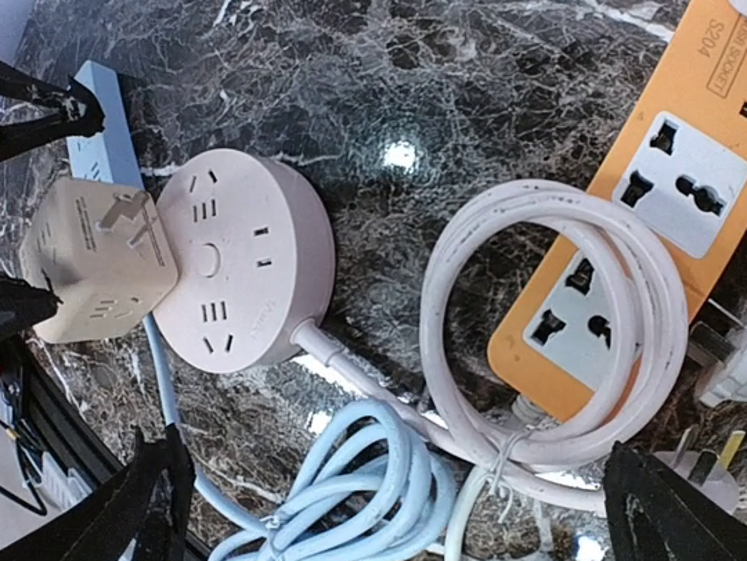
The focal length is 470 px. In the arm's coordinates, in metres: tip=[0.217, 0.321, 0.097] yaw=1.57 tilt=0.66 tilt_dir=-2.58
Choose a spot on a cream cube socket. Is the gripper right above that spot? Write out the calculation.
Cream cube socket: at (94, 245)
Spot straight below the gripper: (470, 423)
Gap right in the picture ≈ -0.150 m
Gap up in the picture ≈ 0.057 m
Picture right, in the arm's axes = (cos(yaw), sin(yaw)) = (cos(1.57), sin(1.57)) = (0.001, 1.000)
Picture up, in the arm's axes = (-sin(yaw), cos(yaw)) = (-1.000, 0.001)
Move = gap right × picture right + gap up × picture up = -0.150 × (0.001, 1.000) + 0.057 × (-1.000, 0.001) = (-0.057, -0.150) m
Target = tip + move = (0.217, 0.321) + (-0.057, -0.150) = (0.160, 0.171) m
Length of the move = √((-0.057)² + (-0.150)²) = 0.160 m
Lined up (within 0.02 m)? 0.160 ≥ 0.02, so no
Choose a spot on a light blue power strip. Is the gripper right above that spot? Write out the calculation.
Light blue power strip: at (104, 158)
Spot straight below the gripper: (470, 423)
Gap right in the picture ≈ -0.223 m
Gap up in the picture ≈ 0.116 m
Picture right, in the arm's axes = (cos(yaw), sin(yaw)) = (cos(1.57), sin(1.57)) = (0.001, 1.000)
Picture up, in the arm's axes = (-sin(yaw), cos(yaw)) = (-1.000, 0.001)
Move = gap right × picture right + gap up × picture up = -0.223 × (0.001, 1.000) + 0.116 × (-1.000, 0.001) = (-0.116, -0.223) m
Target = tip + move = (0.217, 0.321) + (-0.116, -0.223) = (0.101, 0.098) m
Length of the move = √((-0.116)² + (-0.223)²) = 0.251 m
Lined up (within 0.02 m)? 0.251 ≥ 0.02, so no
